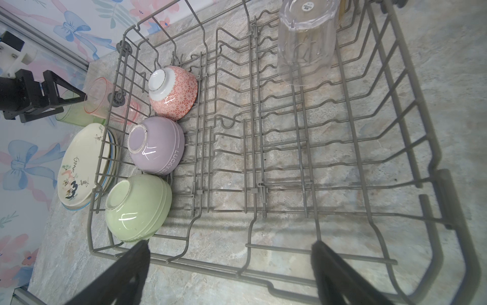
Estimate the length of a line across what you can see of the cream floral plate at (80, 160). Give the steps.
Actual span ≈ 19.8 cm
Edge pixels: (70, 206), (87, 125)
Apparent span = √((87 − 70)² + (206 − 125)²) = 83 px
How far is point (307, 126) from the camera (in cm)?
25.6
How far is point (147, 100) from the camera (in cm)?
44.6
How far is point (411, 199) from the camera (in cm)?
19.7
